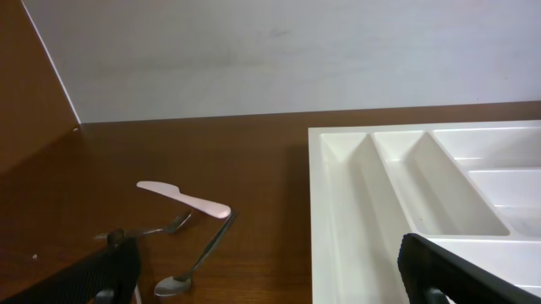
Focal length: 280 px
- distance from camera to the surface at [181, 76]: 59.5 centimeters.
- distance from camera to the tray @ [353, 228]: 31.7 centimeters.
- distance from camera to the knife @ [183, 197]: 39.2 centimeters.
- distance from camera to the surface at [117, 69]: 59.9 centimeters.
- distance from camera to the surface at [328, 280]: 21.1 centimeters.
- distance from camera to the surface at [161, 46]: 56.6 centimeters.
